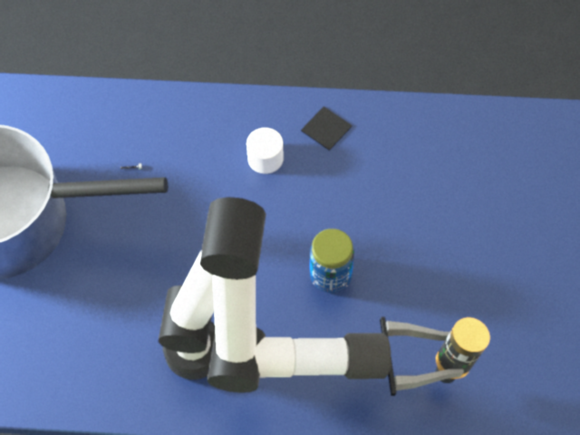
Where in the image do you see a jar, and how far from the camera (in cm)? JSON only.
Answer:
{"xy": [332, 260], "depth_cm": 149.6}

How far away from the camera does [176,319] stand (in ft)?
4.55

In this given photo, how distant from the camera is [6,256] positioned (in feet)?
5.04

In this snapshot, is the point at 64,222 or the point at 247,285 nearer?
the point at 247,285

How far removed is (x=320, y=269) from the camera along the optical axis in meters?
1.51

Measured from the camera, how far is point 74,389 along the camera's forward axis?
151.4 centimetres

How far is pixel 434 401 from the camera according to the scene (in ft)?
4.92

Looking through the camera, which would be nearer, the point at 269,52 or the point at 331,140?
the point at 331,140

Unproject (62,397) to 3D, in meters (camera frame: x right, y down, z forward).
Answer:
(-0.317, 0.252, 1.509)

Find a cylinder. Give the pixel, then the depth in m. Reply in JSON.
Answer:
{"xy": [265, 150], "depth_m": 1.636}

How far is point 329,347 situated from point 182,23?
1.49 metres

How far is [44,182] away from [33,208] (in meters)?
0.05

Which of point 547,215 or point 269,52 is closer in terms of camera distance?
point 547,215

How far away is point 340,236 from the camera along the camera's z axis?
1.51 m

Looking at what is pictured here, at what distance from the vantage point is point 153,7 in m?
2.70

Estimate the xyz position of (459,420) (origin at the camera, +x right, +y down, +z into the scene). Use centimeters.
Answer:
(23.4, 27.9, 148.7)

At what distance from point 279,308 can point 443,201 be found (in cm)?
30.5

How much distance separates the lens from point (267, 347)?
135.7 centimetres

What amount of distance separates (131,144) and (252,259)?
0.60m
